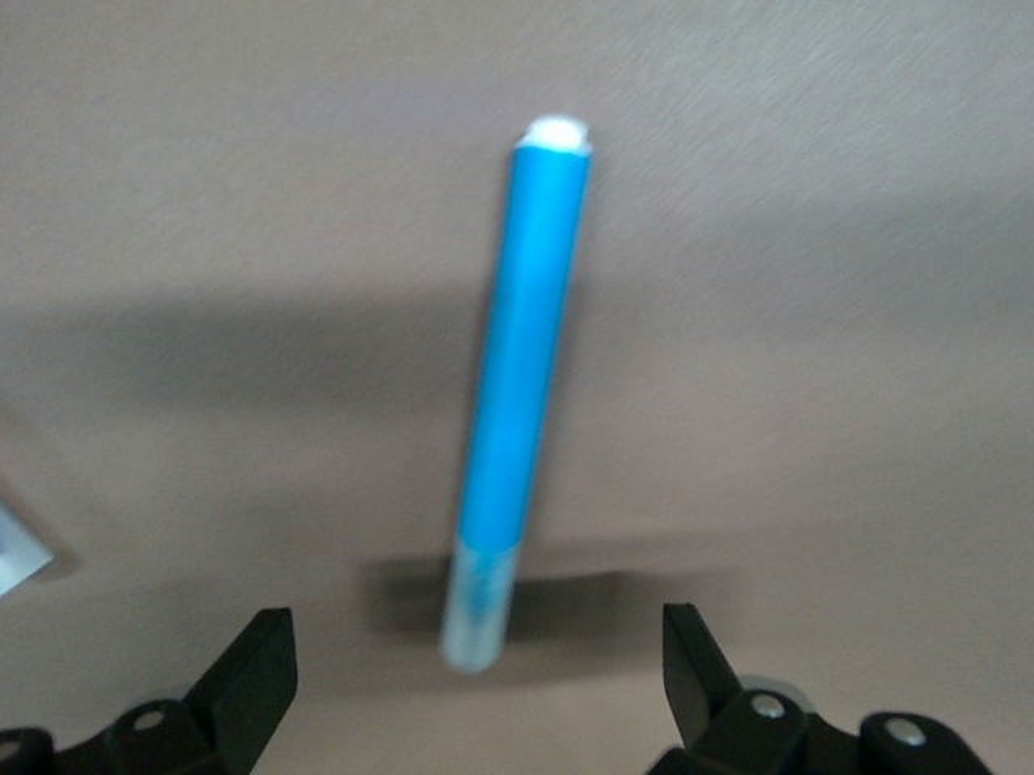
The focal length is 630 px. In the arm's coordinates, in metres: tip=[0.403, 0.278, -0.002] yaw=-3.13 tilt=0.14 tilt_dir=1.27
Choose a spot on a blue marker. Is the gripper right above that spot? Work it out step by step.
Blue marker: pixel (554, 152)
Going straight down, the gripper lands at: (479, 617)
Offset right in the picture ≈ 0.019 m
Offset up in the picture ≈ 0.113 m
Picture right, in the arm's axes = (cos(yaw), sin(yaw)) = (cos(-3.13), sin(-3.13)) = (-1.000, -0.012)
Picture up, in the arm's axes = (-sin(yaw), cos(yaw)) = (0.012, -1.000)
Move = offset right × picture right + offset up × picture up = 0.019 × (-1.000, -0.012) + 0.113 × (0.012, -1.000) = (-0.018, -0.113) m
Target = tip + move = (0.403, 0.278) + (-0.018, -0.113) = (0.385, 0.165) m
Length of the move = √((-0.018)² + (-0.113)²) = 0.114 m
Lined up (within 0.02 m)? 0.114 ≥ 0.02, so no
